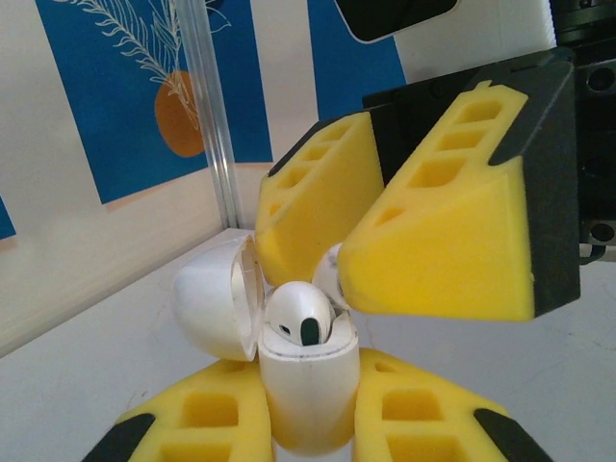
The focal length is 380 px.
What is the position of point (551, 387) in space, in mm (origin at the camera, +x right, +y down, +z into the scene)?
(207, 134, 320)

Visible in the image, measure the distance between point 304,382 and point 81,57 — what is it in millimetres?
651

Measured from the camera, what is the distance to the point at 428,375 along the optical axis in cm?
7.3

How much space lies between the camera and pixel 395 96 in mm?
133

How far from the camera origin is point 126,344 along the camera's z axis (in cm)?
45.3

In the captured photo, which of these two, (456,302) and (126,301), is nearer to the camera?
(456,302)

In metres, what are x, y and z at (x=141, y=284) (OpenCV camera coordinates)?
(-0.266, 0.086, 0.599)

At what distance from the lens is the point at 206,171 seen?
31.17 inches

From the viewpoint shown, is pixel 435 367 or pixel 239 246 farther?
pixel 435 367

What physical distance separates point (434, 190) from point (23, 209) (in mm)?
582

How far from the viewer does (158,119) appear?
2.219 feet

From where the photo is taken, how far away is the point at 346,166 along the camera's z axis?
116mm

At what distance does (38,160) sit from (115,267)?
0.20 metres

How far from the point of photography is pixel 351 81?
63.4 centimetres

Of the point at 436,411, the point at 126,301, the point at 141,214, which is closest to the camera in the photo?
the point at 436,411

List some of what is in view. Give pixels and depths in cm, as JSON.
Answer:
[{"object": "case", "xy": [308, 389], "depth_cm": 6.7}, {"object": "lid", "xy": [207, 308], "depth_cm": 6.9}, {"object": "held bud", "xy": [327, 273], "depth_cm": 8.0}, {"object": "seated bud", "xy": [299, 320], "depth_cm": 7.0}]

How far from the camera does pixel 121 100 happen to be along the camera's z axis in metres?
0.61
